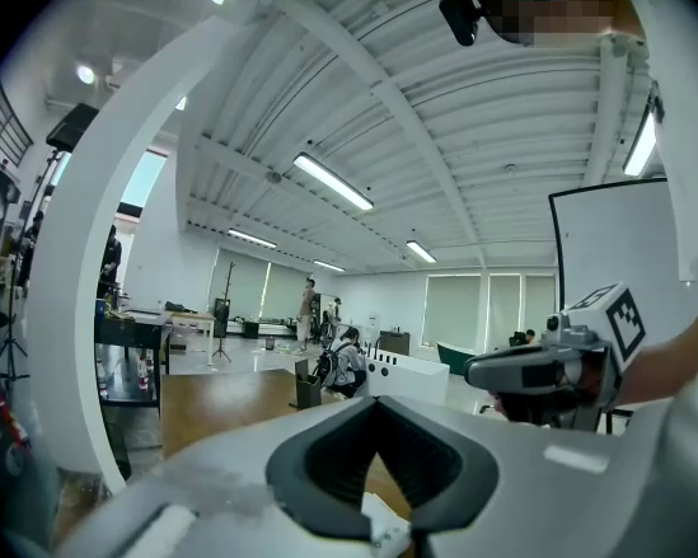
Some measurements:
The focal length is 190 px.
Looking through the camera, the point at (477, 403) is about 2.1 metres away.
The point at (473, 200) has a depth from the camera of 2.3 metres.
Between the point at (473, 200) and the point at (424, 364), the distance is 2.3 metres.
The distance from the camera to the point at (390, 248) is 4.2 metres.
Measured from the camera, the point at (257, 159) is 2.3 metres away.
